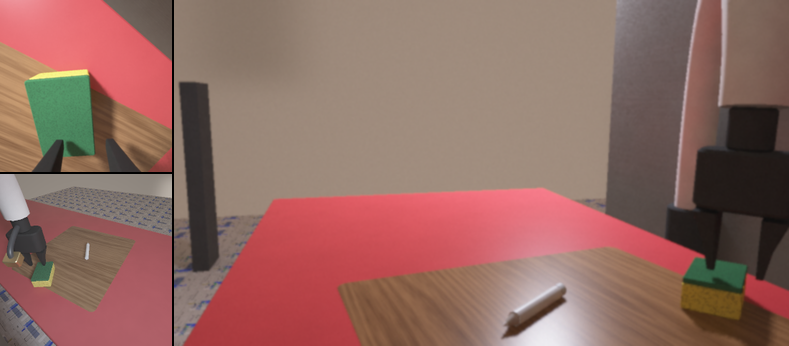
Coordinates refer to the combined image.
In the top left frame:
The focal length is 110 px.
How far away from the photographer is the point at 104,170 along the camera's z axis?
0.172 metres

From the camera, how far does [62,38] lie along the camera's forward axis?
116mm

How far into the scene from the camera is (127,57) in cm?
12.2

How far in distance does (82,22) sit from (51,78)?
0.213 feet

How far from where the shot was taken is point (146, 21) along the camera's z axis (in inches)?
18.04

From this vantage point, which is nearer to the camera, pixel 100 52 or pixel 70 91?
pixel 70 91

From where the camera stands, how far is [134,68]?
0.412ft

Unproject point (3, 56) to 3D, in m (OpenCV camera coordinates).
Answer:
(-0.090, -0.032, 0.120)

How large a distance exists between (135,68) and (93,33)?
60mm

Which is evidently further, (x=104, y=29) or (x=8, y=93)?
(x=8, y=93)

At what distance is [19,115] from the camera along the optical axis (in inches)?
5.61

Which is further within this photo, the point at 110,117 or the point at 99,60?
the point at 110,117

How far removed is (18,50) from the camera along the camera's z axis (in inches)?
4.68

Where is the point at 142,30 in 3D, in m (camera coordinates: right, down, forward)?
(0.273, -0.269, 0.543)

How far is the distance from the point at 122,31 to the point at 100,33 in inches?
0.86

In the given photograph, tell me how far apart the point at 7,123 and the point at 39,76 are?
91mm

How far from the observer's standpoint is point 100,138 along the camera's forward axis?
0.154m
